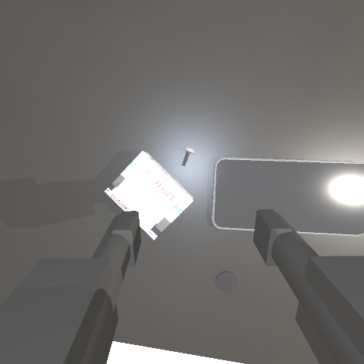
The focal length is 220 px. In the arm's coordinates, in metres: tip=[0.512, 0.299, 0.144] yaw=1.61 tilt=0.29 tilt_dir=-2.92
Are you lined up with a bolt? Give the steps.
Bolt: at (187, 155)
Going straight down, the gripper lands at: (193, 198)
Error right in the picture ≈ -0.005 m
Error up in the picture ≈ 0.047 m
Picture right, in the arm's axes = (cos(yaw), sin(yaw)) = (cos(1.61), sin(1.61)) = (-0.039, 0.999)
Picture up, in the arm's axes = (-sin(yaw), cos(yaw)) = (-0.999, -0.039)
Move = error right × picture right + error up × picture up = -0.005 × (-0.039, 0.999) + 0.047 × (-0.999, -0.039) = (-0.047, -0.007) m
Goal = tip + move = (0.512, 0.299) + (-0.047, -0.007) = (0.465, 0.292) m
Distance to move = √((-0.047)² + (-0.007)²) = 0.048 m
Lined up (within 0.02 m)? 0.048 ≥ 0.02, so no
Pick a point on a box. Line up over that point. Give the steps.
Box: at (149, 194)
Going straight down, the gripper lands at: (193, 198)
Error right in the picture ≈ -0.043 m
Error up in the picture ≈ 0.008 m
Picture right, in the arm's axes = (cos(yaw), sin(yaw)) = (cos(1.61), sin(1.61)) = (-0.039, 0.999)
Picture up, in the arm's axes = (-sin(yaw), cos(yaw)) = (-0.999, -0.039)
Move = error right × picture right + error up × picture up = -0.043 × (-0.039, 0.999) + 0.008 × (-0.999, -0.039) = (-0.006, -0.043) m
Goal = tip + move = (0.512, 0.299) + (-0.006, -0.043) = (0.506, 0.256) m
Distance to move = √((-0.006)² + (-0.043)²) = 0.043 m
Lined up before the move (within 0.02 m)? 0.043 ≥ 0.02, so no
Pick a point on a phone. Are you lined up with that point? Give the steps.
Phone: at (293, 194)
Going straight down, the gripper lands at: (193, 198)
Error right in the picture ≈ 0.102 m
Error up in the picture ≈ 0.004 m
Picture right, in the arm's axes = (cos(yaw), sin(yaw)) = (cos(1.61), sin(1.61)) = (-0.039, 0.999)
Picture up, in the arm's axes = (-sin(yaw), cos(yaw)) = (-0.999, -0.039)
Move = error right × picture right + error up × picture up = 0.102 × (-0.039, 0.999) + 0.004 × (-0.999, -0.039) = (-0.008, 0.102) m
Goal = tip + move = (0.512, 0.299) + (-0.008, 0.102) = (0.504, 0.401) m
Distance to move = √((-0.008)² + 0.102²) = 0.102 m
Lined up (within 0.02 m)? 0.102 ≥ 0.02, so no
